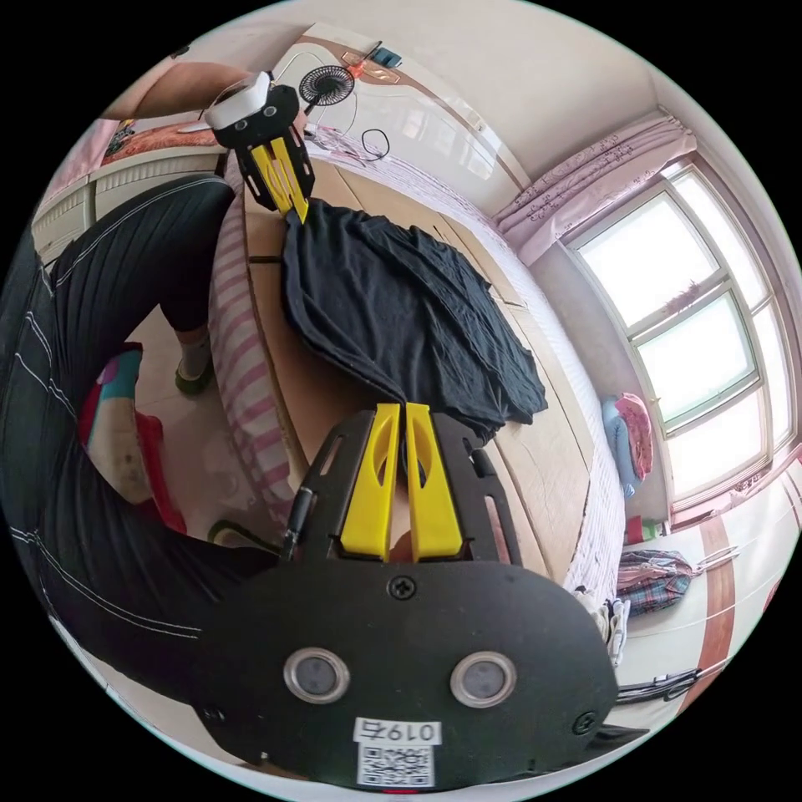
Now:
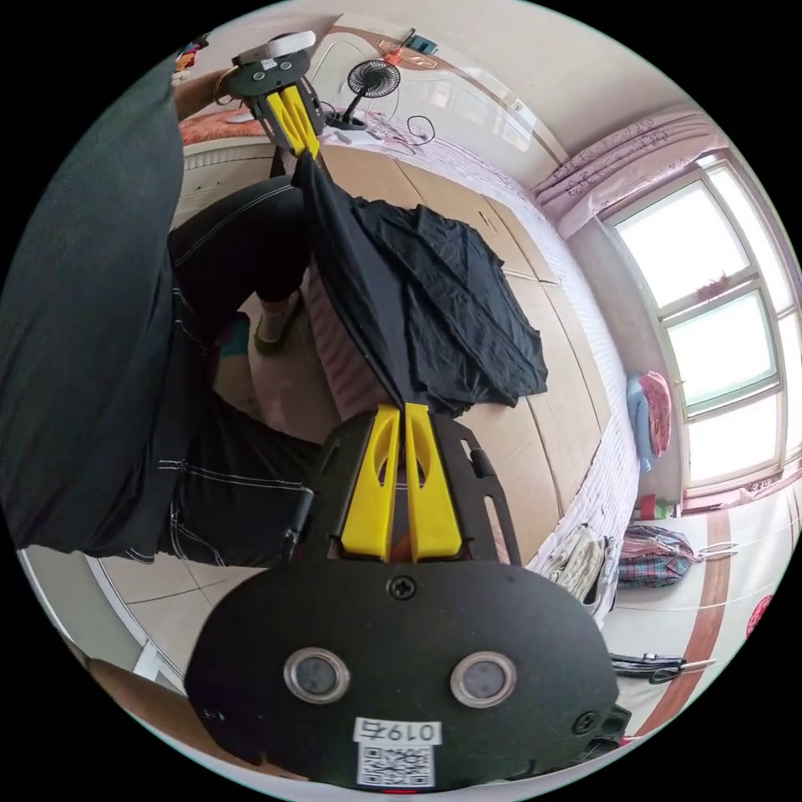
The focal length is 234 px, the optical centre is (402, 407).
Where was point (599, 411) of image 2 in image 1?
[583, 445]
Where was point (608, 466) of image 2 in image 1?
[597, 507]
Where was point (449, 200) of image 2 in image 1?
[402, 213]
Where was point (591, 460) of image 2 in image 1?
[583, 510]
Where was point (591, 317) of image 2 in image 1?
[563, 346]
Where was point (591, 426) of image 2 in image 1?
[577, 465]
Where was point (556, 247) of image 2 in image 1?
[520, 273]
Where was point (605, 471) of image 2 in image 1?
[595, 514]
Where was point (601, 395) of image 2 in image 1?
[582, 426]
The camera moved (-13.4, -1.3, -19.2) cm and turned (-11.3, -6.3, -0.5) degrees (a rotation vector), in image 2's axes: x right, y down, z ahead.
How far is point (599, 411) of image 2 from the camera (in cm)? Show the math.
Match in image 1: (583, 445)
Lens distortion: too large to triangulate
Estimated depth ≈ 98.1 cm
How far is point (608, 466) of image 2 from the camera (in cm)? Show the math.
Match in image 1: (597, 507)
Lens distortion: too large to triangulate
Estimated depth ≈ 94.4 cm
